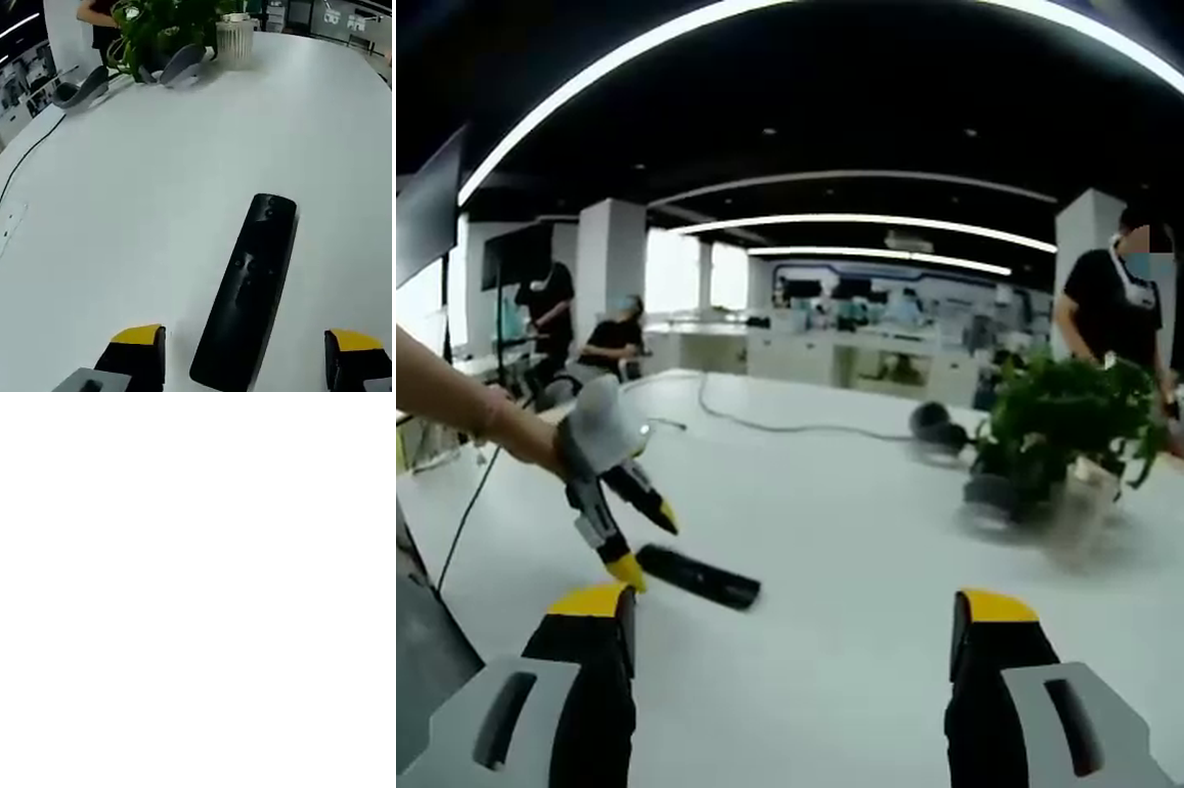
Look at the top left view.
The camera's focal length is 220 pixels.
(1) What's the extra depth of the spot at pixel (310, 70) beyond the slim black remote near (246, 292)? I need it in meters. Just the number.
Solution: 0.295
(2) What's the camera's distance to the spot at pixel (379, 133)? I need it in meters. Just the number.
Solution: 0.231
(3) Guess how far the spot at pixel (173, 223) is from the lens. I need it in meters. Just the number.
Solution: 0.186
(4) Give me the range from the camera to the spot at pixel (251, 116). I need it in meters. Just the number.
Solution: 0.282
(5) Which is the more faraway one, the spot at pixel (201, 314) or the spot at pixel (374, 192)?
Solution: spot at pixel (374, 192)
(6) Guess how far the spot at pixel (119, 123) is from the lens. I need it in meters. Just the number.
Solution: 0.341
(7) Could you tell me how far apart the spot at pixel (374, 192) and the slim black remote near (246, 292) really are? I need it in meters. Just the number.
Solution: 0.173
